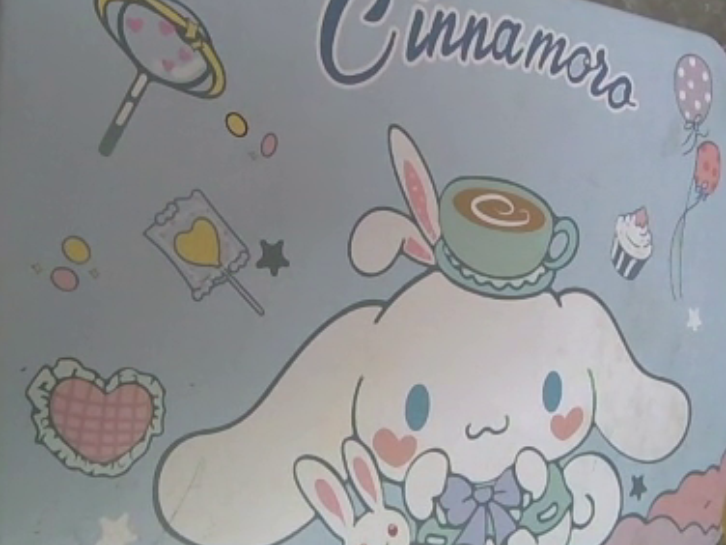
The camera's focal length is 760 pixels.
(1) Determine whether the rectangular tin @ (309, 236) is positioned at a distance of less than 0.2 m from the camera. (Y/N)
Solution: Y
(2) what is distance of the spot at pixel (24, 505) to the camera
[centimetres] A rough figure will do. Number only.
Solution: 10
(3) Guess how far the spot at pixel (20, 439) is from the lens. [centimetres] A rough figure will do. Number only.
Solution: 10
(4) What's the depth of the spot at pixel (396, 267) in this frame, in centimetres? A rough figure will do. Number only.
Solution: 13
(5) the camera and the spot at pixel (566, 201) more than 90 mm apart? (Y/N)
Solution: Y
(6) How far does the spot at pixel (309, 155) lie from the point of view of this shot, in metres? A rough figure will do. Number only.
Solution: 0.12
